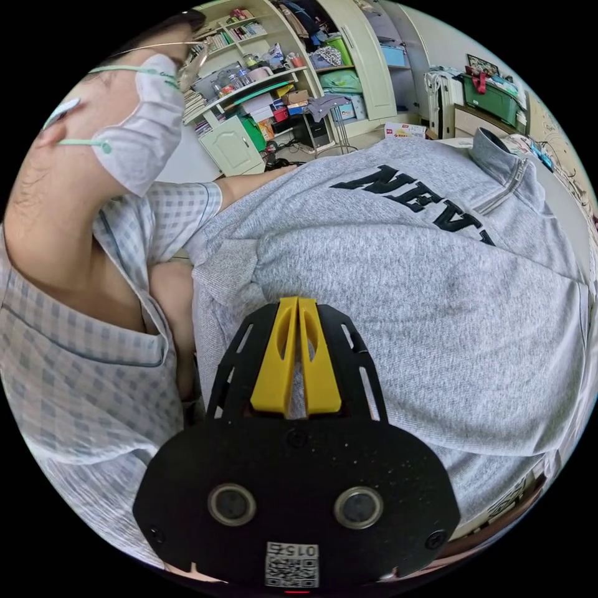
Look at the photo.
Identify the one closer to the camera: the spot at (265,425) or the spot at (316,376). the spot at (265,425)
Determine whether the spot at (387,313) or the spot at (311,369) is closer to the camera. the spot at (311,369)
If you stretched a string from the spot at (316,376) straight to the spot at (371,332), how long would it be? No need to be exact. Write numbers in words. ten centimetres
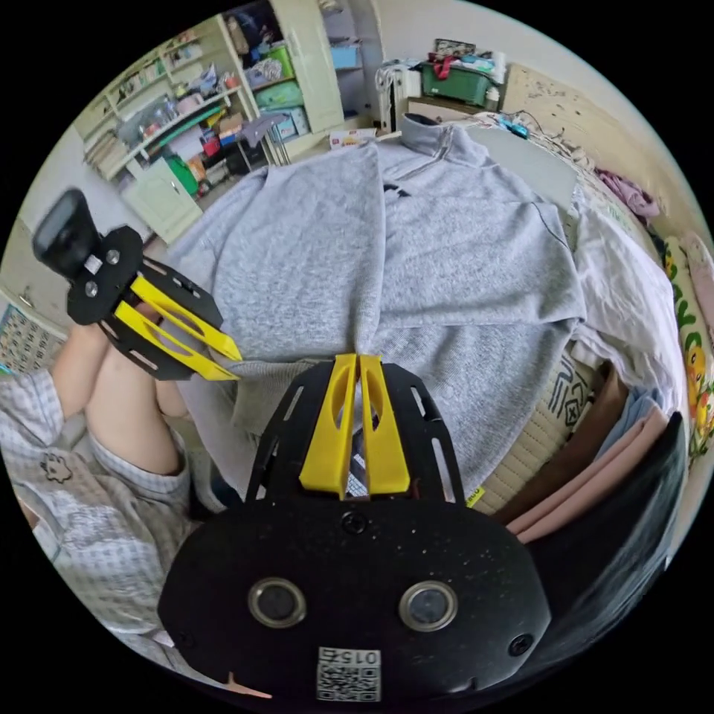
Identify the one closer to the camera: the spot at (280,346) or the spot at (301,195). the spot at (280,346)
Determine whether the spot at (439,246) or the spot at (501,511) is closer to the camera. the spot at (501,511)
If you stretched a string from the spot at (351,263) straight to the spot at (501,511), how long would it be? No need to be exact. Write numbers in words. thirty-two centimetres
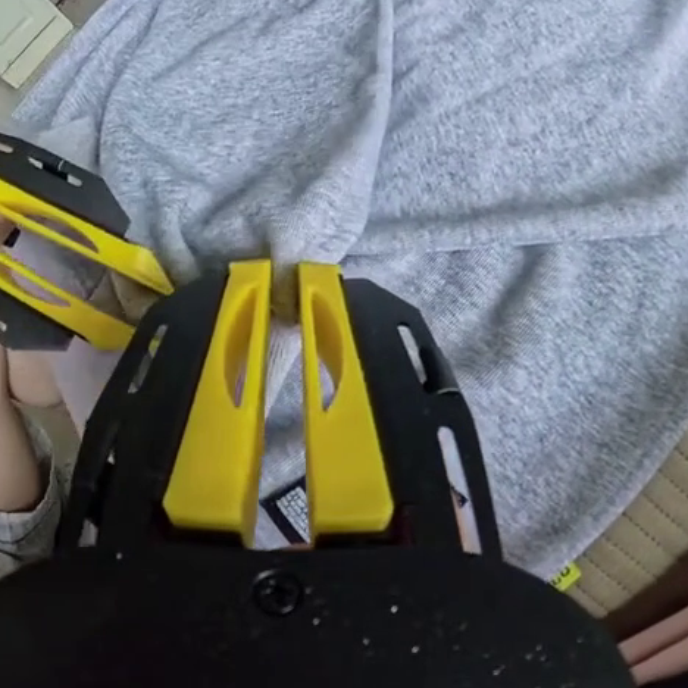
Identify the one closer to the camera: the spot at (319,97) or the spot at (641,309). the spot at (641,309)
If you stretched a string from the spot at (268,128) straight to the spot at (319,97), how long would it be? No need to be exact. Write numbers in words. four centimetres
